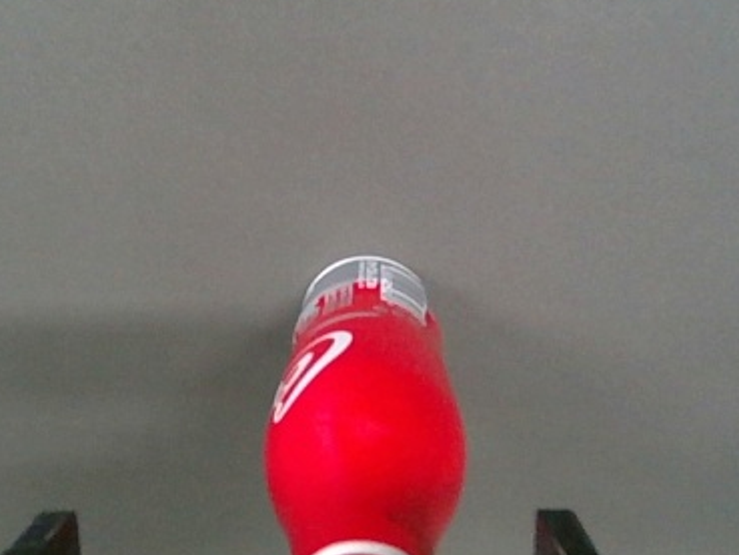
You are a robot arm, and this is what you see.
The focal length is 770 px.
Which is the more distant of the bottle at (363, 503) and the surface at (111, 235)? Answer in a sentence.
Between the bottle at (363, 503) and the surface at (111, 235), the greater distance from the camera belongs to the surface at (111, 235).
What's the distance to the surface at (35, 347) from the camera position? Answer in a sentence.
The surface at (35, 347) lies at roughly 30.0 centimeters from the camera.
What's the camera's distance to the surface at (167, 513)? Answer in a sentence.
The z-distance from the camera to the surface at (167, 513) is 32.3 centimeters.
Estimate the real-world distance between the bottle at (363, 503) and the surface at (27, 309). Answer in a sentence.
The estimated distance from the surface at (27, 309) to the bottle at (363, 503) is 19.1 centimeters.
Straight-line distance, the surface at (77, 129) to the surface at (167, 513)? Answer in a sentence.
The Euclidean distance from the surface at (77, 129) to the surface at (167, 513) measures 16.1 centimeters.
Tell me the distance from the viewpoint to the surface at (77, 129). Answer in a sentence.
As far as I can tell, the surface at (77, 129) is 27.7 centimeters from the camera.
